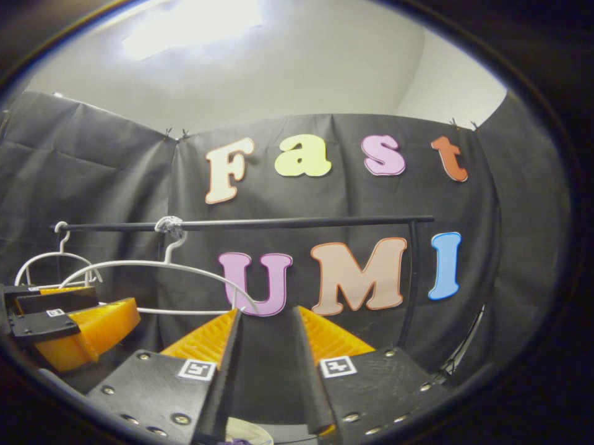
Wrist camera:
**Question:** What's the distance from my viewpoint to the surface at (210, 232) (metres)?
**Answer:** About 0.78 m from the camera.

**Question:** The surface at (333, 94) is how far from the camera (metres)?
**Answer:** Close to 0.92 m.

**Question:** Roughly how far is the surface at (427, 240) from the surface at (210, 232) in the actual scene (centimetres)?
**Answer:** roughly 90 cm

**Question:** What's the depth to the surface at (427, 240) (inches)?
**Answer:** 26 in from the camera.

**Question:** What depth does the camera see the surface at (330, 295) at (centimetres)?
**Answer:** 63 cm, roughly.

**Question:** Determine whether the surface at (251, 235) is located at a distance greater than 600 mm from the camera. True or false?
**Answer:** True

